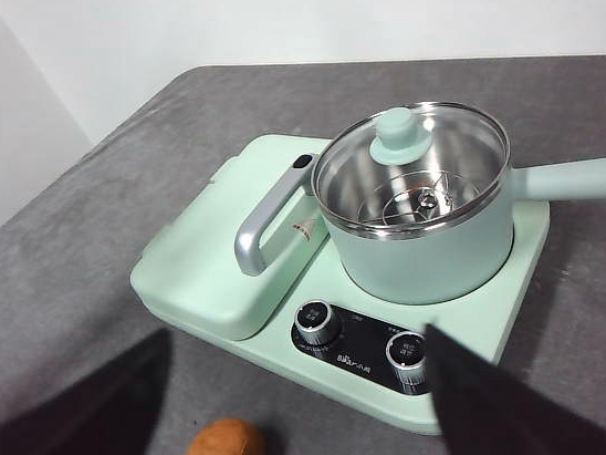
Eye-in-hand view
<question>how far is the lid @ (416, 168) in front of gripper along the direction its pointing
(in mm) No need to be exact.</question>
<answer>Estimated 273 mm.</answer>
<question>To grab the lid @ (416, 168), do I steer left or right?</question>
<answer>From what I can see, right.</answer>
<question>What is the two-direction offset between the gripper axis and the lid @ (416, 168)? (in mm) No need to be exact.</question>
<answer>You'd move 95 mm to the right and 29 mm down.</answer>
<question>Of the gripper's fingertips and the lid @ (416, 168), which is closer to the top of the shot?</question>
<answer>The lid @ (416, 168) is nearer the top of the shot than the gripper's fingertips.</answer>
